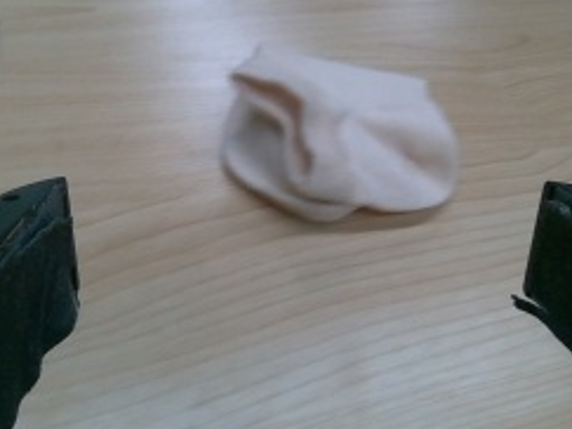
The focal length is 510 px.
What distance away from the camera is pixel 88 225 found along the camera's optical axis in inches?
6.87

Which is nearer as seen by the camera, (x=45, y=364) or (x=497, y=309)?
(x=45, y=364)

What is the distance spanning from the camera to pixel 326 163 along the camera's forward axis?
0.180 metres

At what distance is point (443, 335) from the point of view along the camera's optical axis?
0.553 feet

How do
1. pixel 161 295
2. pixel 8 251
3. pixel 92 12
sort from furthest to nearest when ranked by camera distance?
pixel 92 12, pixel 161 295, pixel 8 251

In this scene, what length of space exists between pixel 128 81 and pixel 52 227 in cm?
16.7

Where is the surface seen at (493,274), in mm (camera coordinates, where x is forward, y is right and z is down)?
(189, 74, 21)

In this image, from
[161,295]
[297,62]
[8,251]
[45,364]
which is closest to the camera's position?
[8,251]

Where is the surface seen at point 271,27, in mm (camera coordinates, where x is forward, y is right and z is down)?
(280, -8, -104)

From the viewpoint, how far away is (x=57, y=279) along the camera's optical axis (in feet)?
0.273

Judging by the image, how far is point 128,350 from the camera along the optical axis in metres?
0.148

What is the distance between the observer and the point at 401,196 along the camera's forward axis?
193 millimetres

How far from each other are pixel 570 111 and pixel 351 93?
0.126 metres

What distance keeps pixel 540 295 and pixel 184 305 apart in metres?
0.103

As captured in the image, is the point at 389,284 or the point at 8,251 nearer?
the point at 8,251

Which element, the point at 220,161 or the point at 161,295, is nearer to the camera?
the point at 161,295

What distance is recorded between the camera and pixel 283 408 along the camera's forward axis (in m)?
0.145

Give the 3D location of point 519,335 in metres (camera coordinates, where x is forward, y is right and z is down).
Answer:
(0.173, 0.075, 0.039)

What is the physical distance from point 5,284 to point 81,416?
0.269 feet

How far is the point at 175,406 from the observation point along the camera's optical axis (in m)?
0.140

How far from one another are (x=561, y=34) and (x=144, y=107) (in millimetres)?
264

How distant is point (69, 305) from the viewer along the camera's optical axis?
88 mm

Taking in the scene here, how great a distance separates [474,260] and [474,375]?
0.046m
